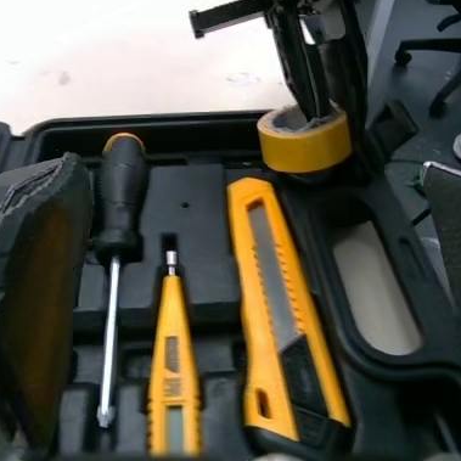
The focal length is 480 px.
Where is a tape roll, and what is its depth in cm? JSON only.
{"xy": [297, 145], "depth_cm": 22.9}
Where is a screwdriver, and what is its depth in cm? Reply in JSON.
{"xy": [122, 179], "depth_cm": 24.2}
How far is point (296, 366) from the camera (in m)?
0.18
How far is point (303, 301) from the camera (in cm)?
20.5
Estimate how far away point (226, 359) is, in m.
0.20
